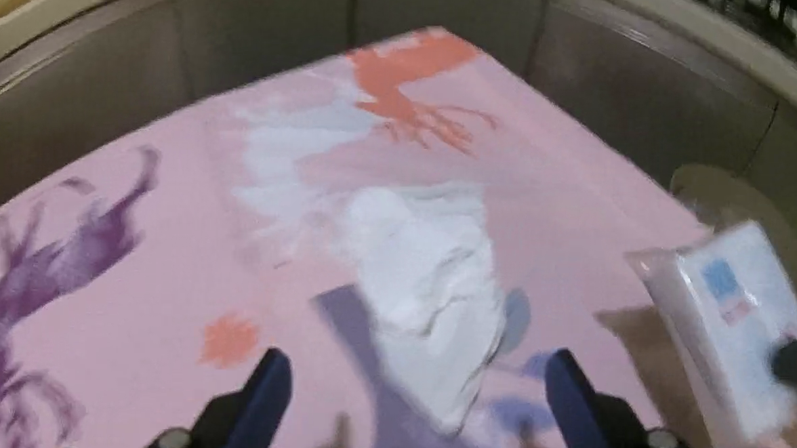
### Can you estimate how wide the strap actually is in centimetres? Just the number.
not in view

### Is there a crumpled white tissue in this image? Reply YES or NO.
YES

